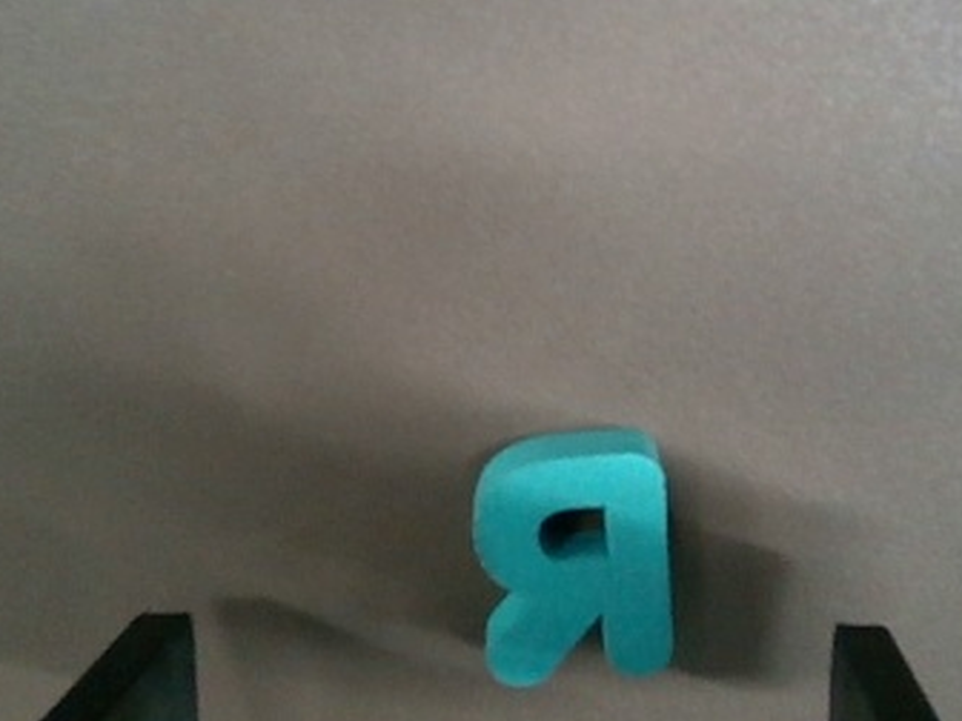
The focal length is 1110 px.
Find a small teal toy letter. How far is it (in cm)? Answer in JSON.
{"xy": [571, 519], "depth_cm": 14.6}
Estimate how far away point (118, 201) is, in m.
0.14
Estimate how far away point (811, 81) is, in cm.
13.4
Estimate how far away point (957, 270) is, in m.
0.14
